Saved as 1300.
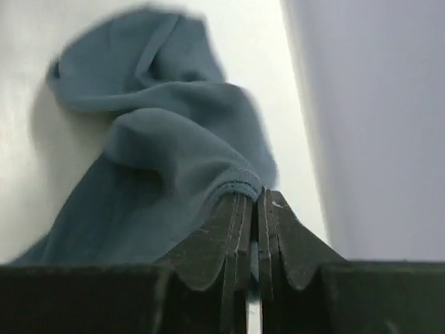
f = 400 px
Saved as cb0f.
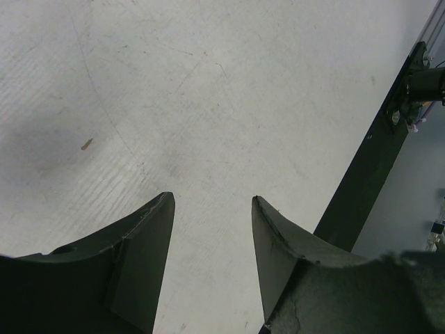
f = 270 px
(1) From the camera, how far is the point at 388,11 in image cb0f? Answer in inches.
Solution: Depth: 18.6 inches.
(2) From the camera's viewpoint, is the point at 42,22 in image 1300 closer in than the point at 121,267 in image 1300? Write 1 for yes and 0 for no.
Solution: 0
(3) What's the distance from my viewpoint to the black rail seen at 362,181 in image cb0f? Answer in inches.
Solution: About 19.9 inches.
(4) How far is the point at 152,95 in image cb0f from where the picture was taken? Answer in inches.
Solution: It's 10.0 inches away.
